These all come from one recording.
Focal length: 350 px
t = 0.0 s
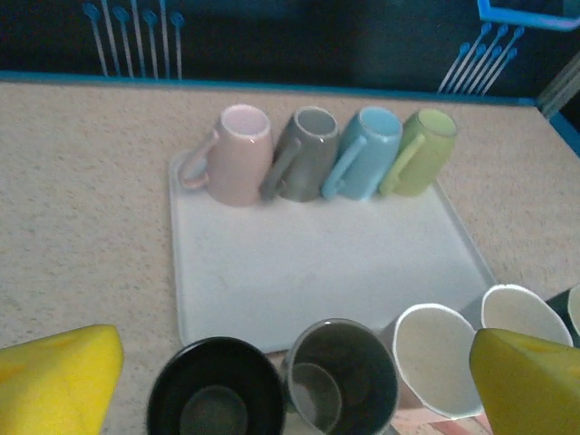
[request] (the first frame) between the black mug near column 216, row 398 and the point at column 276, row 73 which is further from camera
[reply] The point at column 276, row 73
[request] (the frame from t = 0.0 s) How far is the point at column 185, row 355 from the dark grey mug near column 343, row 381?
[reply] About 15.6 cm
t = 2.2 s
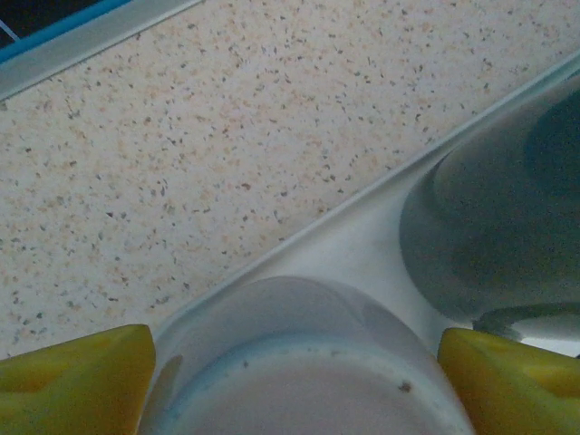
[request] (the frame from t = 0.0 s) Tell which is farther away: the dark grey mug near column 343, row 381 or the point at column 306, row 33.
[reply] The point at column 306, row 33
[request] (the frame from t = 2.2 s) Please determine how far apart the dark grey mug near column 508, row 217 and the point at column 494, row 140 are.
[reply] About 2.5 cm
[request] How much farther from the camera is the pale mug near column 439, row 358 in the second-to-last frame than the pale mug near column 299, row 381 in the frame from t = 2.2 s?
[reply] 23.3 cm
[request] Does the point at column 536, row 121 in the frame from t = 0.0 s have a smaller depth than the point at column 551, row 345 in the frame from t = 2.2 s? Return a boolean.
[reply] False
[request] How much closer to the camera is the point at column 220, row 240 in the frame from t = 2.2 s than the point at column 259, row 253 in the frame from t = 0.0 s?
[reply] 24.2 cm
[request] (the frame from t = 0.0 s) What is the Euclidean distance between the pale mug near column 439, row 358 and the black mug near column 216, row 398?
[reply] About 19.6 cm
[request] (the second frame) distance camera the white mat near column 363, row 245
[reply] About 16.0 cm
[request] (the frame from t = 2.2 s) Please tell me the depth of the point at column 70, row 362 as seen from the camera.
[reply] About 7.0 cm
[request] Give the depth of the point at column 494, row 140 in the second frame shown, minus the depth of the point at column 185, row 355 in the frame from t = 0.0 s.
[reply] -13.7 cm
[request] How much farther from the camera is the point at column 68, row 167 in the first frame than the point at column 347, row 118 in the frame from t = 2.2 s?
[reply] 24.4 cm
